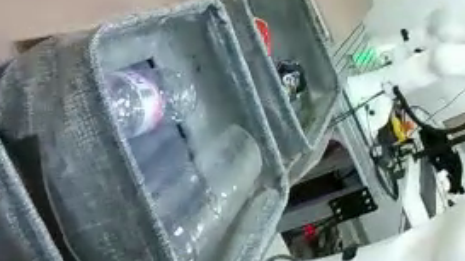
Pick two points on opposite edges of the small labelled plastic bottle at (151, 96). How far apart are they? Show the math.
Physical span ≈ 5.8 cm
Opposite edges: (142, 69), (161, 124)
Span in pixels = √((161 - 142)² + (124 - 69)²) = 58 px
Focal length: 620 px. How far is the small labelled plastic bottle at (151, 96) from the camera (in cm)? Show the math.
Distance = focal length × physical span / span in pixels = 620 × 5.8 / 58 = 62.0 cm
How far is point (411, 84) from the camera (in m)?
1.93
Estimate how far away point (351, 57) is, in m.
2.17
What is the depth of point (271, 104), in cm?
70.8
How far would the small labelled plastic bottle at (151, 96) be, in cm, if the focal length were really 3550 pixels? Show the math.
Distance = focal length × physical span / span in pixels = 3550 × 5.8 / 58 = 355.0 cm
